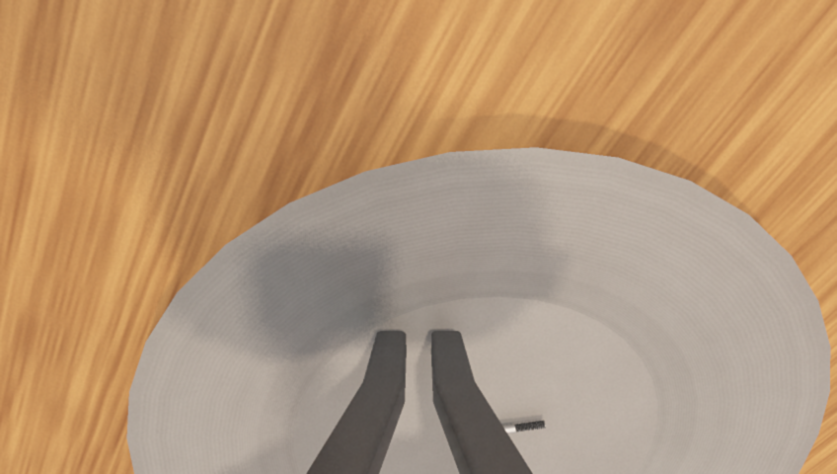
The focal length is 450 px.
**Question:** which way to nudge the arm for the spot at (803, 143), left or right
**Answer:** Right, that's it.

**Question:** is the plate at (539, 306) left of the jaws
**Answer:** No

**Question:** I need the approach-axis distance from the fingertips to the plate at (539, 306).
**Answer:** Estimated 0.6cm.

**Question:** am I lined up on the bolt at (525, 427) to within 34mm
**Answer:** No

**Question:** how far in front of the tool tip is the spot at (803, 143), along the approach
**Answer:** About 1.4cm along the axis.

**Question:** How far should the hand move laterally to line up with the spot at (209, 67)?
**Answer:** Estimate: 5.1cm to the left.

